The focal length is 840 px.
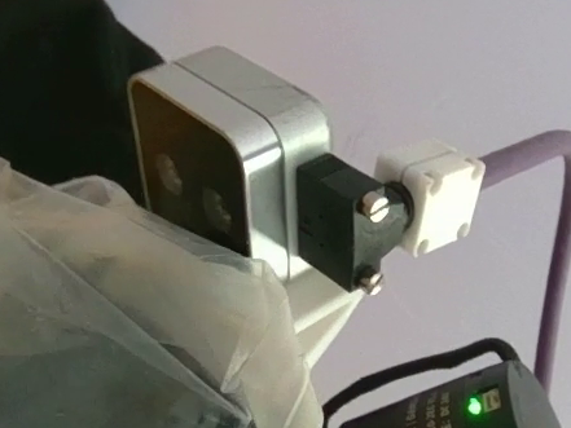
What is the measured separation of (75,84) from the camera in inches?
16.24

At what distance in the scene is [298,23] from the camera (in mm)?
756

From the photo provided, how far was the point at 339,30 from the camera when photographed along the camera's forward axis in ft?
2.471

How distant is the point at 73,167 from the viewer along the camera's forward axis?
41.1 cm

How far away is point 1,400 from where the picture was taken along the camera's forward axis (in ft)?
0.515

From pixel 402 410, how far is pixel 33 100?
0.858 ft

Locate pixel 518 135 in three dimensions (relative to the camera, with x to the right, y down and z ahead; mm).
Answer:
(204, -67, 746)

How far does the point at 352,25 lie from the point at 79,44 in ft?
1.247

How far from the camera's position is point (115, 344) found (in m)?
0.154

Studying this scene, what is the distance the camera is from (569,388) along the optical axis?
0.765 metres

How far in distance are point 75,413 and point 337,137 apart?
2.045ft

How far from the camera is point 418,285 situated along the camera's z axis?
0.770 meters

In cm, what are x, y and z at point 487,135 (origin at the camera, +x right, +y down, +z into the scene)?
(17.7, -6.8, 74.9)

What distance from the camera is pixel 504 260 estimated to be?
2.490ft

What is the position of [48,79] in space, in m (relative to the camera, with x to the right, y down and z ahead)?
(-0.113, -0.063, 0.410)

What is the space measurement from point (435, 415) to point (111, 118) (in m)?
0.252
